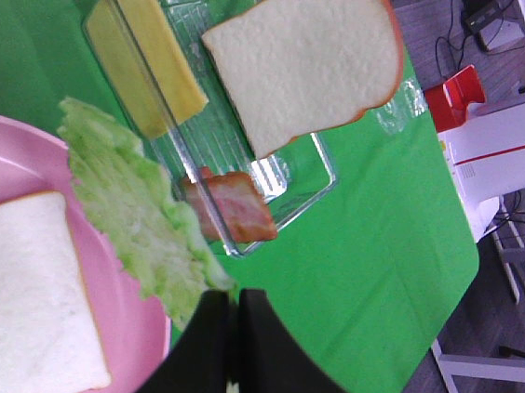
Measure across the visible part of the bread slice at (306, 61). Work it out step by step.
Physical size ~ 13.4 cm
Endpoints: (228, 93), (397, 25)
Apparent size = sqrt((397 - 228)**2 + (93 - 25)**2) = 182 px
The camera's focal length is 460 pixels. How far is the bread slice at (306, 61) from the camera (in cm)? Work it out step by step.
Distance from the camera = focal length * physical size / apparent size = 460 * 13.4 / 182 = 33.9 cm
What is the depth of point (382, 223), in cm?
49.8
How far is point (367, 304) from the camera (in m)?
0.453
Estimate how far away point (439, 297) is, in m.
0.552
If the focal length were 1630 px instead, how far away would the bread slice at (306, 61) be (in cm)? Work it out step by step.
Distance from the camera = focal length * physical size / apparent size = 1630 * 13.4 / 182 = 120.0 cm
